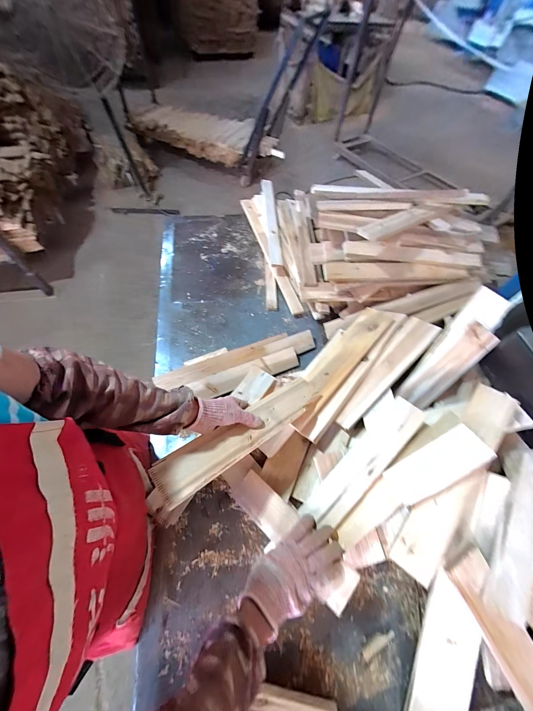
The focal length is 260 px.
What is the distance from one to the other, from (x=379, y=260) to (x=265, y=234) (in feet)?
1.54

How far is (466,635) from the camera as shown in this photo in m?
0.44

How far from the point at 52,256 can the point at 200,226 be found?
4.123 ft

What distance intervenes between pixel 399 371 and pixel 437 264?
36.9 centimetres

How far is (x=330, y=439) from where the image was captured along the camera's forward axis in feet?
2.06

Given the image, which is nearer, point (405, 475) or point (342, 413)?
point (405, 475)

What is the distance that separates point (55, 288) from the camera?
1.72m

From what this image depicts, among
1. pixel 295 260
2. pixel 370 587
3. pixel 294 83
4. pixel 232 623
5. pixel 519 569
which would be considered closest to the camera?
pixel 232 623

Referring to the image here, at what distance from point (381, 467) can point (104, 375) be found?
20.73 inches

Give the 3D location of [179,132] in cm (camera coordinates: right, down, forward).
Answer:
(-74.2, -189.4, 218.7)

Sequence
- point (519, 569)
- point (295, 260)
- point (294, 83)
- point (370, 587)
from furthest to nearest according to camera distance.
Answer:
point (294, 83) > point (295, 260) > point (370, 587) > point (519, 569)

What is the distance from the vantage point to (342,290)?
756 millimetres

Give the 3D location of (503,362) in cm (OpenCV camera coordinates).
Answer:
(54.4, 1.7, 59.1)

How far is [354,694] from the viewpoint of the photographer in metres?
0.45

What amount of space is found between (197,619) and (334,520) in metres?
0.32

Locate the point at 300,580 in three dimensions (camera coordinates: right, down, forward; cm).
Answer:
(5.6, 36.9, 42.3)

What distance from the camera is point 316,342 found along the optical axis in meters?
0.84

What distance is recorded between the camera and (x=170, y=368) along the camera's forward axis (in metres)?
0.74

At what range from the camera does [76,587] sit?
0.643 feet

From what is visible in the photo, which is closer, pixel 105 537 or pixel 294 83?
pixel 105 537

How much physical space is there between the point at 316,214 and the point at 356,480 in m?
0.71

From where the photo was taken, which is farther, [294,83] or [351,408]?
[294,83]

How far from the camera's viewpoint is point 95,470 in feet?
0.85
